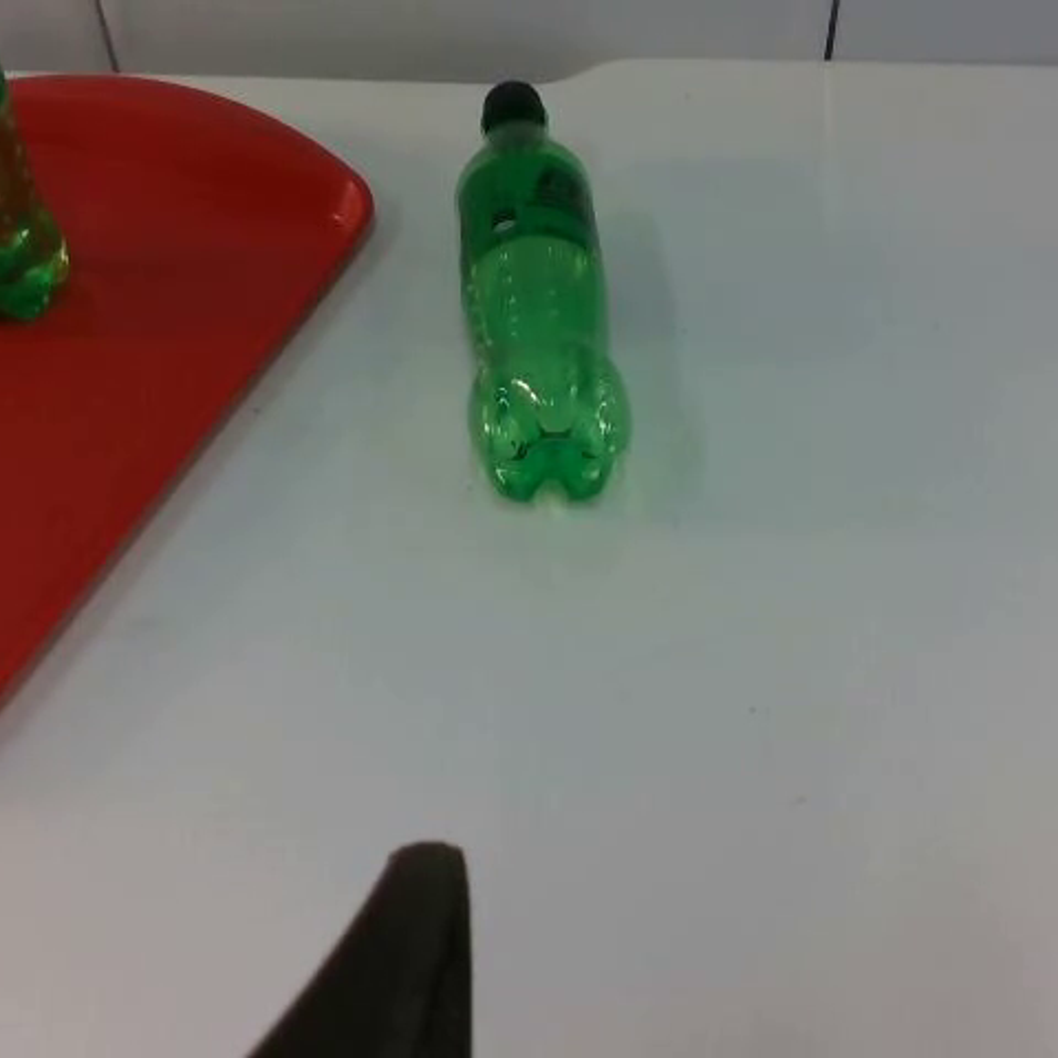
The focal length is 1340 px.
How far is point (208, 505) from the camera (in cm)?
52.1
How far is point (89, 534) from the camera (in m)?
0.511
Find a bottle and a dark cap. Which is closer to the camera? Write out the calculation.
Bottle: at (552, 419), depth ~ 47.8 cm
Dark cap: at (512, 100), depth ~ 62.2 cm
Compare the depths: 47.8 < 62.2
Closer: bottle
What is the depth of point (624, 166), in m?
0.657
